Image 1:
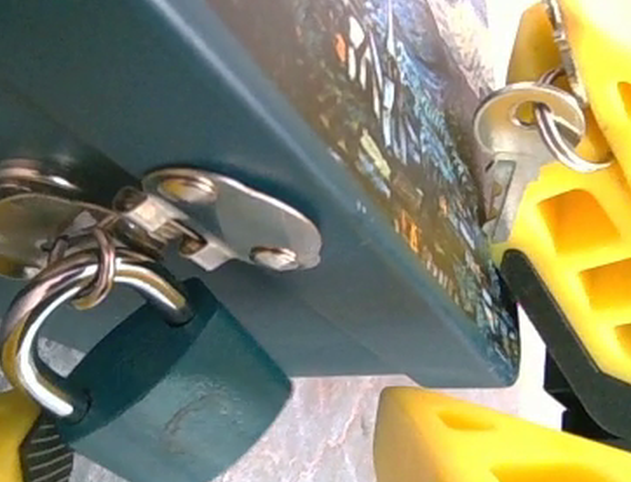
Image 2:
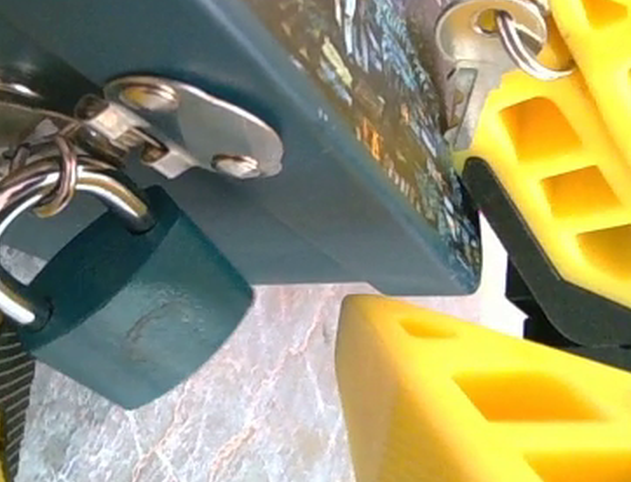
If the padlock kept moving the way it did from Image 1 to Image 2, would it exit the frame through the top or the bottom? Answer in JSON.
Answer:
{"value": "the top"}
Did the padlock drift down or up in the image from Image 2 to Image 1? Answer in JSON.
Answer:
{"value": "down"}
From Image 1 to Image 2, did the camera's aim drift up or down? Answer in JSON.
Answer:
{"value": "down"}
